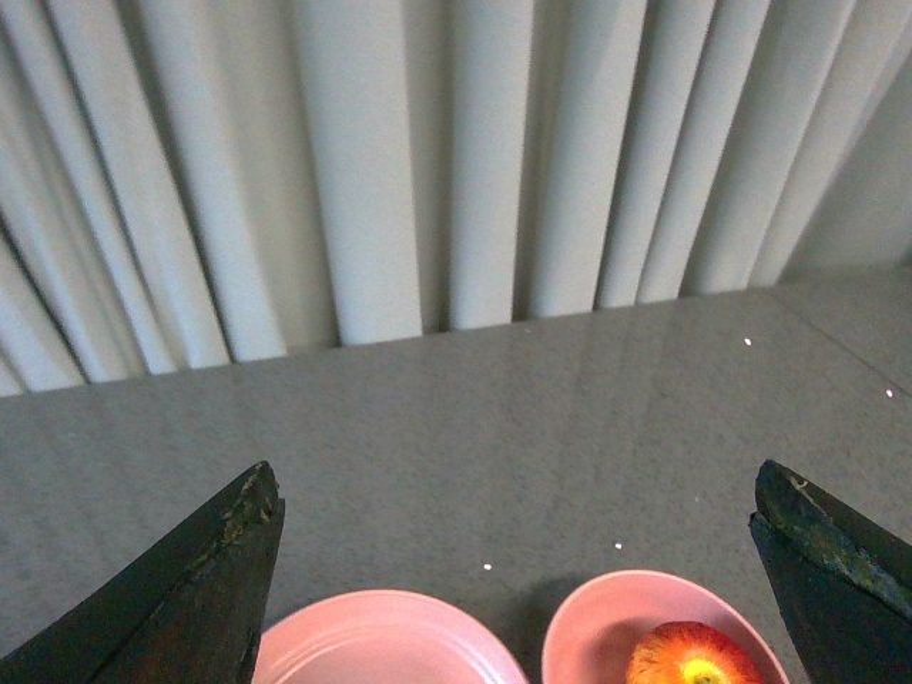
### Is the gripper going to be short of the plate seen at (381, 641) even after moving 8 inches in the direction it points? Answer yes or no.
no

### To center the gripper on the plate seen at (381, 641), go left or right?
left

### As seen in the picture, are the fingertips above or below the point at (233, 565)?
above

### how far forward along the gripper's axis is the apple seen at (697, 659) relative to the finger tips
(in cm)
10.8 centimetres

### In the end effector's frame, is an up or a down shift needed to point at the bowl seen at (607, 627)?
down

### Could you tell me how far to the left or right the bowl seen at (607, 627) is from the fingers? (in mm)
right 86 millimetres

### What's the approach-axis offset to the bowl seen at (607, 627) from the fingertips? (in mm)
141 millimetres

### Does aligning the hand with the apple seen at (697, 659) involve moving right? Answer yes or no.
yes

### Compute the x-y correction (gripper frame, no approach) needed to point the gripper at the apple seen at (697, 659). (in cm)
right 12.6 centimetres, then down 23.6 centimetres

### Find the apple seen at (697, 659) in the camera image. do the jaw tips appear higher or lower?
higher

